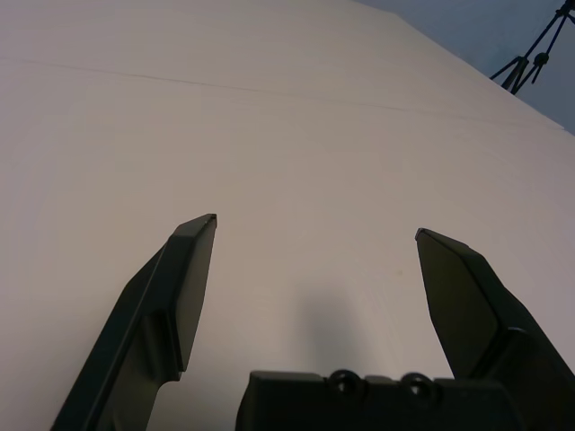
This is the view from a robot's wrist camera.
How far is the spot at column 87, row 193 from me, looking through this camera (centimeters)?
approx. 18.4 cm
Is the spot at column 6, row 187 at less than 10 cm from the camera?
no
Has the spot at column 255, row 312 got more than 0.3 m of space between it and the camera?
no
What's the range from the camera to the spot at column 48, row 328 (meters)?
approx. 0.133 m
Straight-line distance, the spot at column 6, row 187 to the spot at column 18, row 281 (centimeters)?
approx. 5.8 cm
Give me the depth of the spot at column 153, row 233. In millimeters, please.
approx. 179 mm
